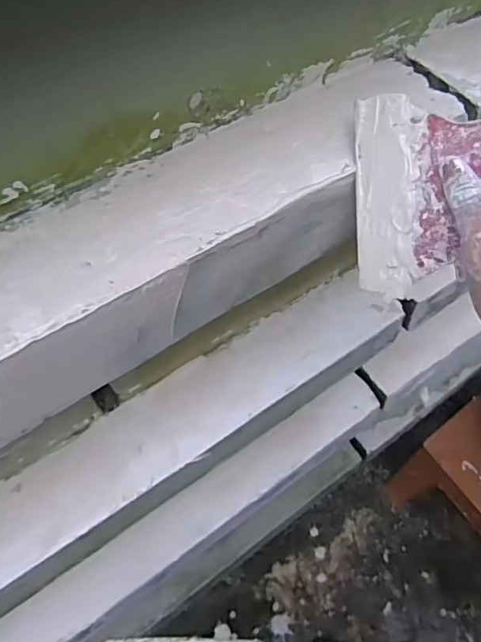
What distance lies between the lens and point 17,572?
505 millimetres

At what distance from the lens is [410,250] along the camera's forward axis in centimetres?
32.1

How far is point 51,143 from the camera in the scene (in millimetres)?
302

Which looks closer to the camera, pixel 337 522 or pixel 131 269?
pixel 131 269

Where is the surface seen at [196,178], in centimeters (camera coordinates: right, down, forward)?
(-2.6, -9.5, 33.4)

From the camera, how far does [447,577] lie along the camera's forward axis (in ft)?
4.560

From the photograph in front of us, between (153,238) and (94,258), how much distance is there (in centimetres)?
3.5

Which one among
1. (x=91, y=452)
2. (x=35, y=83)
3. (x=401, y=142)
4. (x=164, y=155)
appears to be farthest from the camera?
(x=91, y=452)

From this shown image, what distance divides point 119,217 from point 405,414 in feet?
3.047

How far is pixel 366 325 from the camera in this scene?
0.586 m

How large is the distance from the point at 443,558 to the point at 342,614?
0.956 ft

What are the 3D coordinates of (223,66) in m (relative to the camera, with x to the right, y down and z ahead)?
(-0.010, -0.167, 0.322)

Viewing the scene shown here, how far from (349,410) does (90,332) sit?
1.999ft

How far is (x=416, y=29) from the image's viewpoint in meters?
0.374

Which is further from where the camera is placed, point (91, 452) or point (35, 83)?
point (91, 452)

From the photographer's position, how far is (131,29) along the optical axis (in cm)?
28.7

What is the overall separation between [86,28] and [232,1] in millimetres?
90

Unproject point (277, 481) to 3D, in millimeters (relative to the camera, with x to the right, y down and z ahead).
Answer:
(62, 223, 810)

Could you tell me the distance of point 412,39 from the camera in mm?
379

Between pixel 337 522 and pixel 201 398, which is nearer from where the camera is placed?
pixel 201 398

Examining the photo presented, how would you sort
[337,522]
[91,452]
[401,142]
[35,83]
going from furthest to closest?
[337,522] > [91,452] > [401,142] > [35,83]

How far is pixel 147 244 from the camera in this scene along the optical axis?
310 millimetres

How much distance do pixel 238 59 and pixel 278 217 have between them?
0.357 feet
